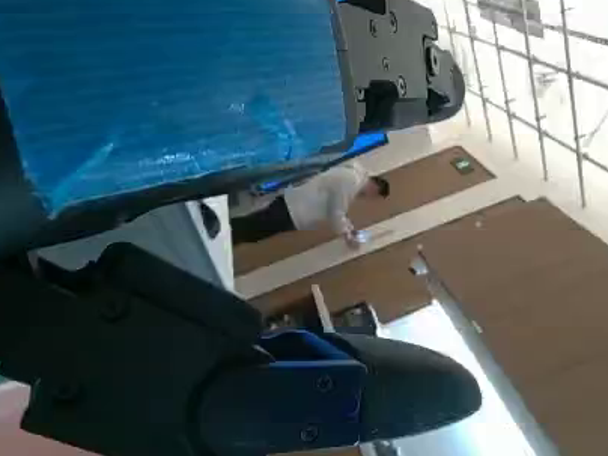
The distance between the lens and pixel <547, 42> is 3.94 m.
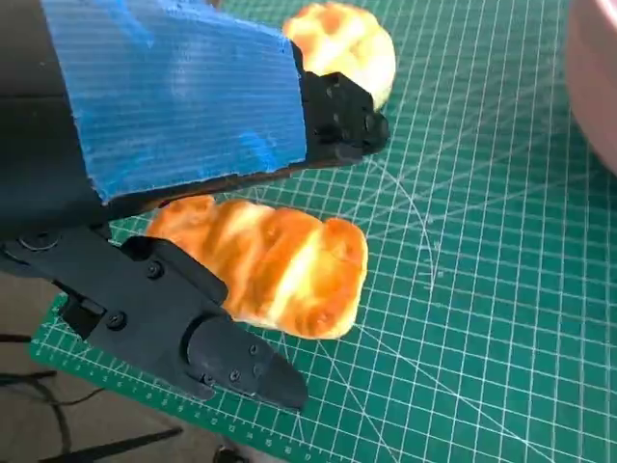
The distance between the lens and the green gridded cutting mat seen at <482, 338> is 0.18 m.
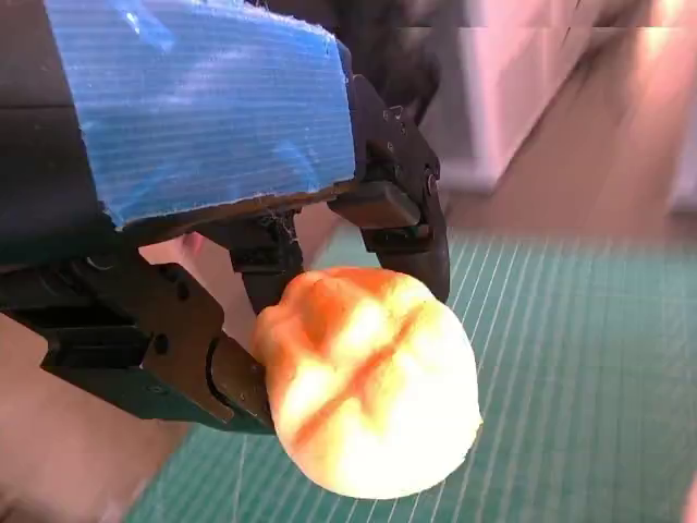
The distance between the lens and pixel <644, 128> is 1.35 m.
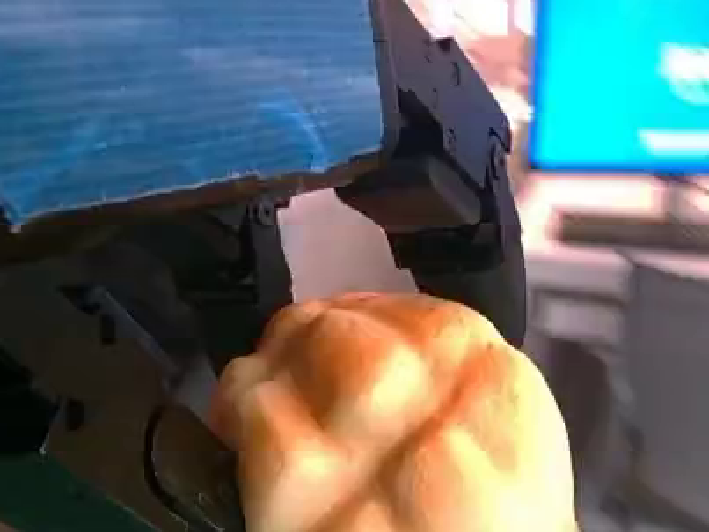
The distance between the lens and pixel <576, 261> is 1.07 m.
